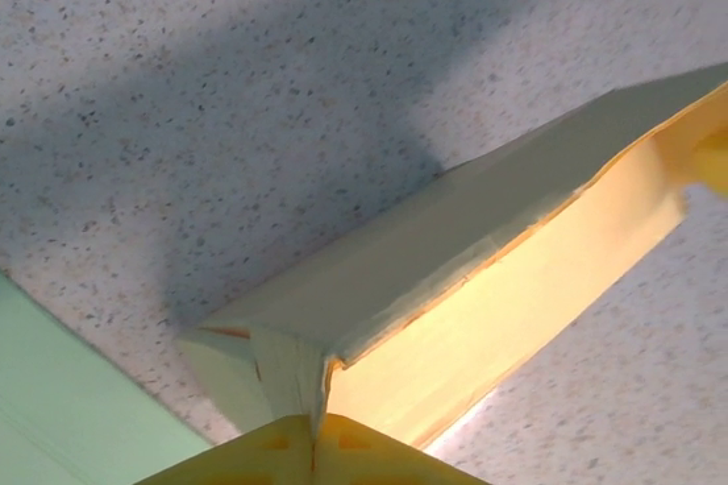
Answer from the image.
Question: Right or left: which direction should I push the paper box located at (478, 269) to close its gap with the photo's centre line?
A: left
B: right
Answer: A

Question: If a crop mistakenly cut the part of the paper box located at (478, 269) out of the photo, which half was removed, left or right?
A: left
B: right
Answer: B

